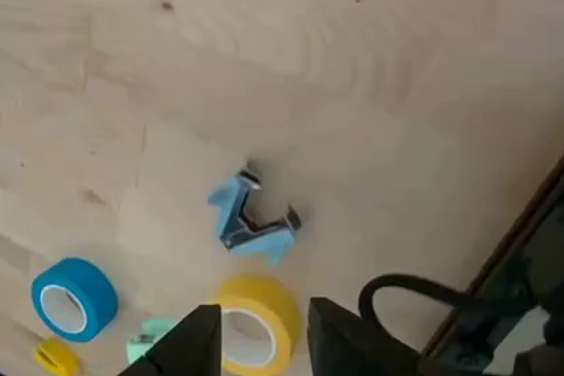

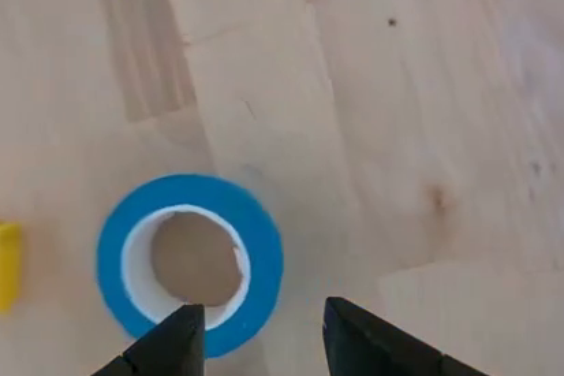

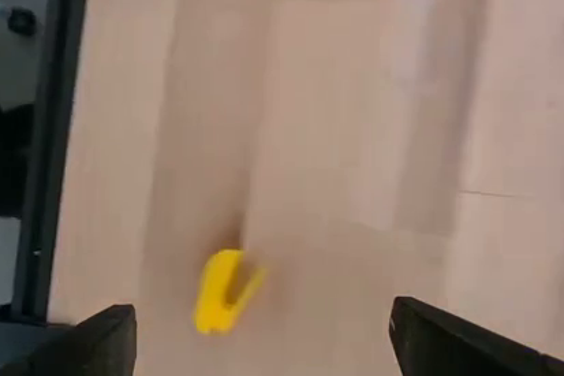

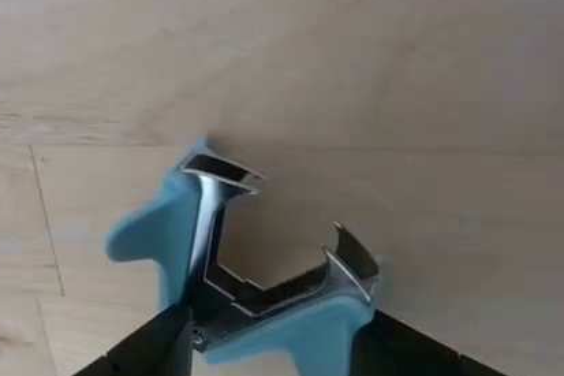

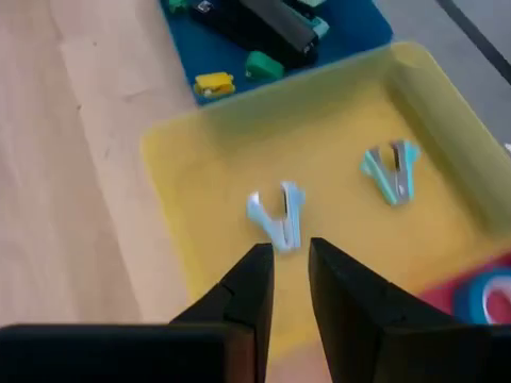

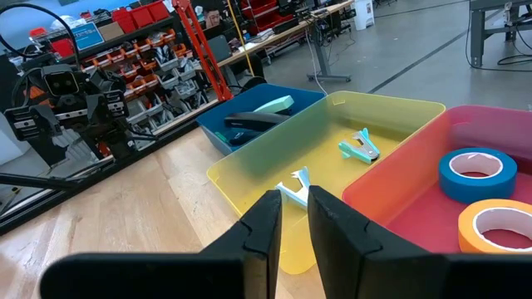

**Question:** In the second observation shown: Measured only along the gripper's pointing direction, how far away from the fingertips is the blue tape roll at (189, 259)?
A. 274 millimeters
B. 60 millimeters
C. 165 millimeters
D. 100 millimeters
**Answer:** B

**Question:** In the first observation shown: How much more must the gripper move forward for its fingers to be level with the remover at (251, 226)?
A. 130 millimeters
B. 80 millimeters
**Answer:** A

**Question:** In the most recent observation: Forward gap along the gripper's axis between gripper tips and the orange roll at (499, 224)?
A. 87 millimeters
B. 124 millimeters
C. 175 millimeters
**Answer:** A

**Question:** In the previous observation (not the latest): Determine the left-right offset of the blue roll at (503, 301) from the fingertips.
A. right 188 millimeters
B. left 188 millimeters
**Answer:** A

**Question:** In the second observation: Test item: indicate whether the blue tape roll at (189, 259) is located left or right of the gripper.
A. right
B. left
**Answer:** B

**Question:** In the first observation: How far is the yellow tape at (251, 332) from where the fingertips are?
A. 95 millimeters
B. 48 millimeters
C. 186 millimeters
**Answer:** C

